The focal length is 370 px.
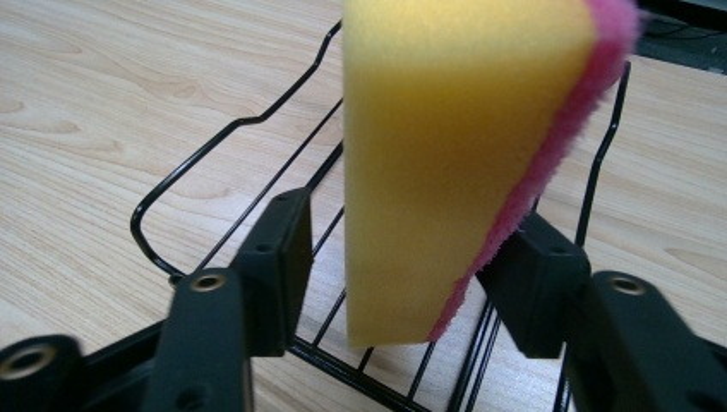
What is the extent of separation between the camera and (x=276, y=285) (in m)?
0.075

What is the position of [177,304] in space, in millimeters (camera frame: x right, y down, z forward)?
(-31, 16, 63)

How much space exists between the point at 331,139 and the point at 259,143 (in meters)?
0.044

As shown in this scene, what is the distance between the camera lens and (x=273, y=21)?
0.309m

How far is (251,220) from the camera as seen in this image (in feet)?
0.638

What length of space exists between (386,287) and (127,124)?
232 millimetres

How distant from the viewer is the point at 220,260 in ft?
0.594

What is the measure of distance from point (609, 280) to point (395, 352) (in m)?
0.103

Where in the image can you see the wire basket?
[223,143]

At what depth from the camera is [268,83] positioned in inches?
10.30

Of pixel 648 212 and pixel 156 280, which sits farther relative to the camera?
pixel 648 212

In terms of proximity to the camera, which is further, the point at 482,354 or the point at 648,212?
the point at 648,212

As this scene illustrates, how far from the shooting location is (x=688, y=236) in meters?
0.188

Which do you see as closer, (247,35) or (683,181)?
(683,181)

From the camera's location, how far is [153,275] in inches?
6.94

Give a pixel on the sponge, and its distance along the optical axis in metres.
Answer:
(455, 162), 0.049 metres

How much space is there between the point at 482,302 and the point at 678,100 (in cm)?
21.3

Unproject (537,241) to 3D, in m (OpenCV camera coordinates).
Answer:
(0.037, 0.007, 0.079)

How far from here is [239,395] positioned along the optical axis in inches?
1.82
